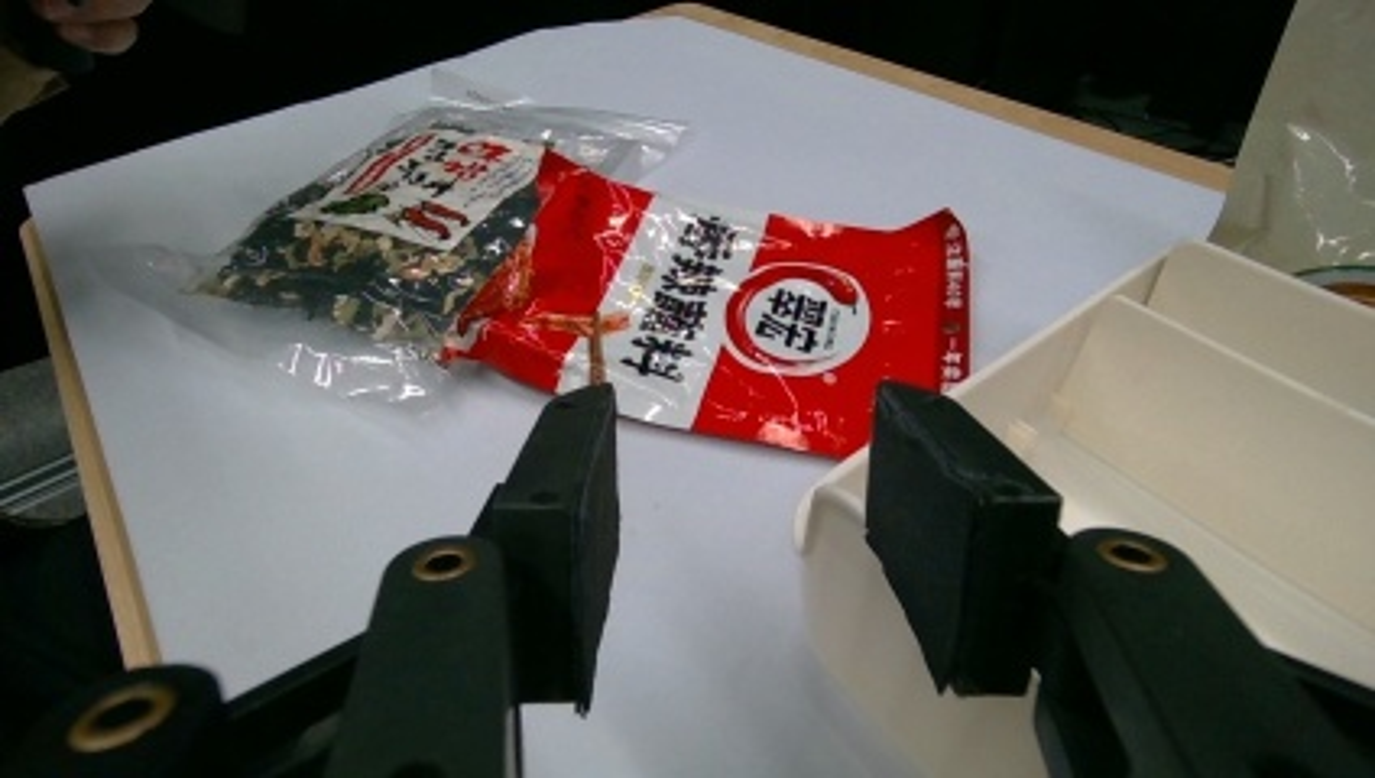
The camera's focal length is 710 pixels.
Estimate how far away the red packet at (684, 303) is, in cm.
29.7
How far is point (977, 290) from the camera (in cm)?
32.8
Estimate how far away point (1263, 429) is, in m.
0.198
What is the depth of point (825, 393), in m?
0.278
